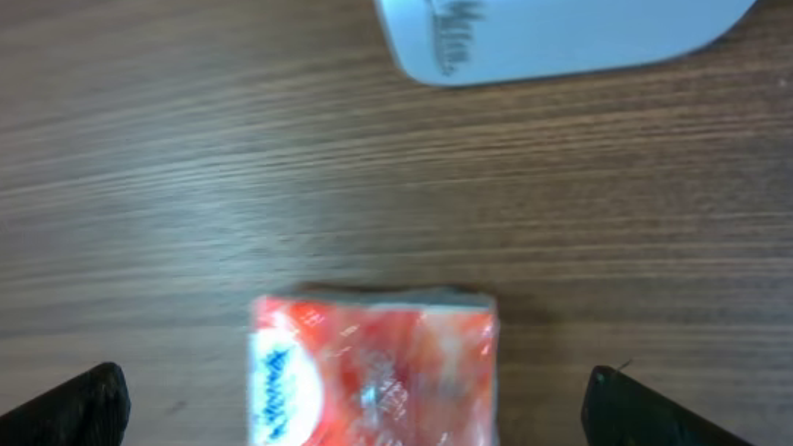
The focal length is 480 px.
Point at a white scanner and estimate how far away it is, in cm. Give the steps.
Position in the image: (498, 16)
Edges: (381, 19), (738, 19)
Size in pixels = 738 - 381 = 357 px
Real size ≈ 9.0 cm
Distance from the camera = focal length * real size / size in pixels = 480 * 9.0 / 357 = 12.1 cm
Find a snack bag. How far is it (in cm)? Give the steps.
Position in the image: (375, 361)
Edges: (249, 381), (495, 384)
Size in pixels = sqrt((495 - 249)^2 + (384 - 381)^2) = 246 px
Real size ≈ 7.2 cm
Distance from the camera = focal length * real size / size in pixels = 480 * 7.2 / 246 = 14.0 cm
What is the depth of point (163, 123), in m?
0.19
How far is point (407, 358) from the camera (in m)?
0.13
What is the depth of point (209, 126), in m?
0.18
